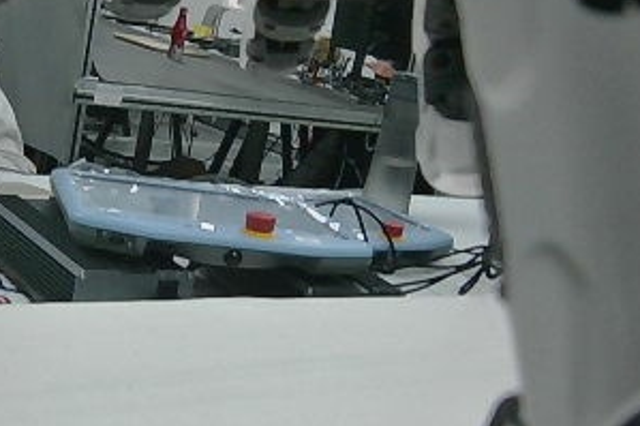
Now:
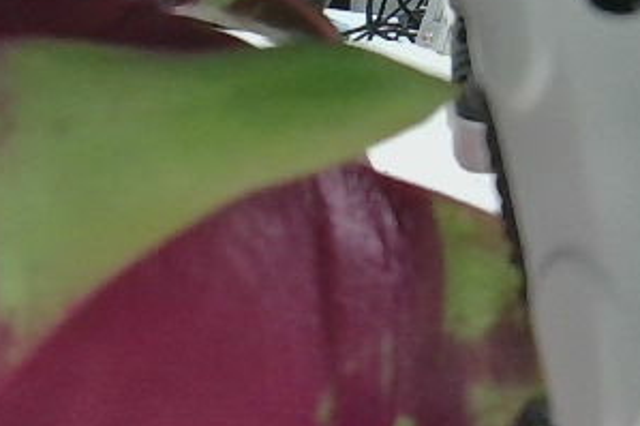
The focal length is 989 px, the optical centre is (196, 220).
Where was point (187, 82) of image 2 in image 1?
out of view
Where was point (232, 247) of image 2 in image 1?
out of view
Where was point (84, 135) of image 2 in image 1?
out of view
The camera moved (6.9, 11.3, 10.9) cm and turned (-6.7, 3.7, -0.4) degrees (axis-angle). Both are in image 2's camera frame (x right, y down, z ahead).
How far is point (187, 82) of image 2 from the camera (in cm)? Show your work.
Match in image 1: out of view, so can't triangulate
Depth: about 8.9 cm
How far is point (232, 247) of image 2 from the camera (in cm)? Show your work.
Match in image 1: out of view, so can't triangulate
Depth: about 9.5 cm
